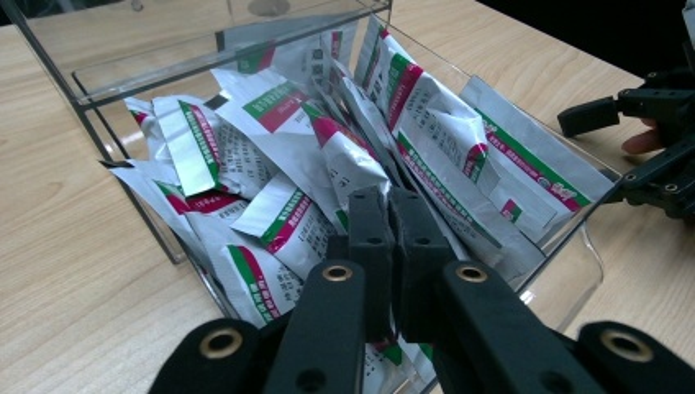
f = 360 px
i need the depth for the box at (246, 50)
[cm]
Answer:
Roughly 17.1 cm from the viewpoint.
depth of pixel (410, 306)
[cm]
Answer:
Approximately 8.0 cm.
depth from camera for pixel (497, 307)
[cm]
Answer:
It's about 6.1 cm away.
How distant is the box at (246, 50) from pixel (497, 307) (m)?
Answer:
roughly 0.161 m
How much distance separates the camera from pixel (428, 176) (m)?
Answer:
0.134 m from the camera.
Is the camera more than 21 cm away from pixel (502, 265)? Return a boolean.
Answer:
False
